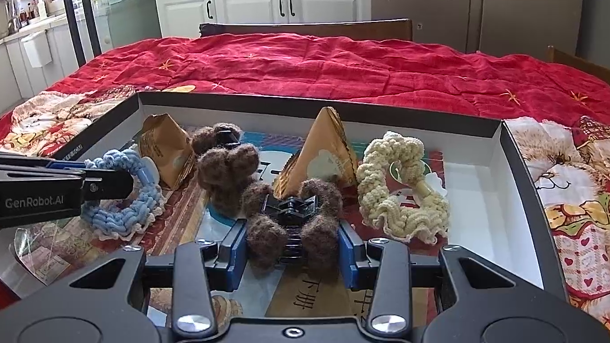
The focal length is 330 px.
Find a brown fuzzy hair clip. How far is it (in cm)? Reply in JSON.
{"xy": [226, 164], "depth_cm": 17.9}
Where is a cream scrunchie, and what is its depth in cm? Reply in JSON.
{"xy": [380, 208], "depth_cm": 15.9}
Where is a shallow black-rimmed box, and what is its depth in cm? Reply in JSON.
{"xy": [499, 220], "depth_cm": 17.2}
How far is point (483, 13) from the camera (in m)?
1.049
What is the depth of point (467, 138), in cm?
21.9
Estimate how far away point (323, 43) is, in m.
0.476
